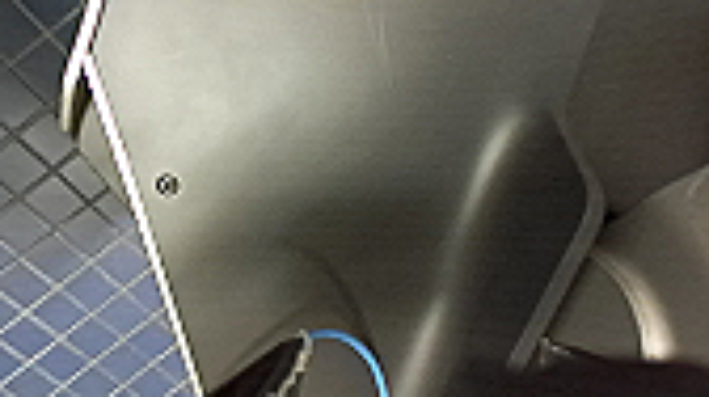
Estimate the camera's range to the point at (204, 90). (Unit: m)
0.162 metres.
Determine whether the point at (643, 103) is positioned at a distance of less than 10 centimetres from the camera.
No.
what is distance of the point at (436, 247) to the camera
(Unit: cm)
19.4 centimetres.
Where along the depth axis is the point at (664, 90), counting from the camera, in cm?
25.3 centimetres.
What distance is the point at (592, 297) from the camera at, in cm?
16.6 centimetres.
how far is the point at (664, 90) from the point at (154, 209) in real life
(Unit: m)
0.320 metres.
